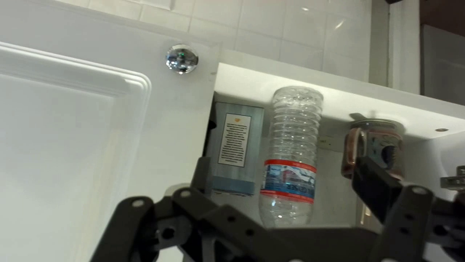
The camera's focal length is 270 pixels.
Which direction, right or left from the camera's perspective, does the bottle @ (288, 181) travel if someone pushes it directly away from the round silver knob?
right
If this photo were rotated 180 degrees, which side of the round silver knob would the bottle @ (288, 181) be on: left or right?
left
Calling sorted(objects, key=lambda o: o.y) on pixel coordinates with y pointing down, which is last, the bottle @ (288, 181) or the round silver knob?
the bottle
